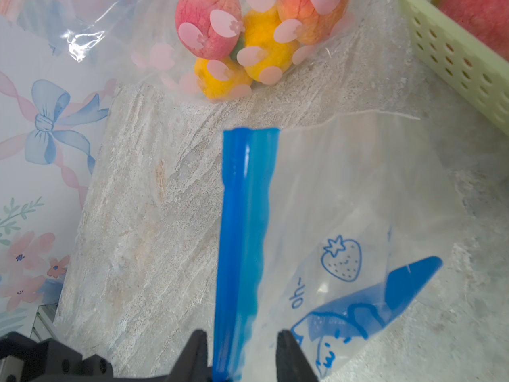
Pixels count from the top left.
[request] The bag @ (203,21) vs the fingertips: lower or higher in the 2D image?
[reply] higher
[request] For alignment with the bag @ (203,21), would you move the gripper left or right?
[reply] left
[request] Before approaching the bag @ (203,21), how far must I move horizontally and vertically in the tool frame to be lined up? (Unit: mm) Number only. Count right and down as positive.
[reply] -37, -105
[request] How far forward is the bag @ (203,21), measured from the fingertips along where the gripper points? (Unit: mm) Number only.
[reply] 204
